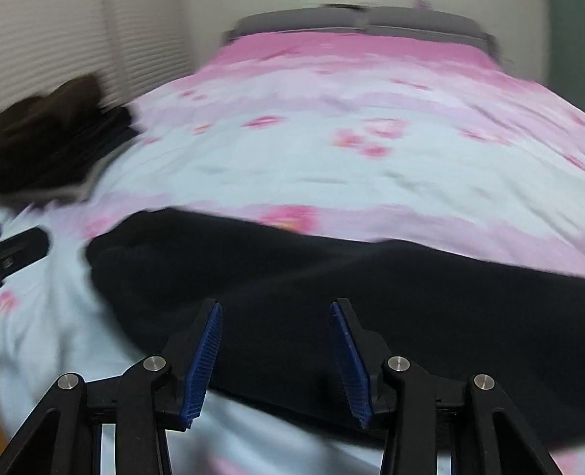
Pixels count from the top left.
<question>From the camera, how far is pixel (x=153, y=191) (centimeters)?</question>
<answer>39.2</answer>
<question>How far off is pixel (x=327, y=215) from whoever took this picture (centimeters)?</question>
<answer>32.9</answer>
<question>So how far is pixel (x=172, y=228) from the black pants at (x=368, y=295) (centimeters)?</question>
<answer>16.4</answer>
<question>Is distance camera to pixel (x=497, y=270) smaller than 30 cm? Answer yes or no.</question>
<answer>yes</answer>
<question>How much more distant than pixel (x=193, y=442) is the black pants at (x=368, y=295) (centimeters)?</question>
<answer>5.9</answer>
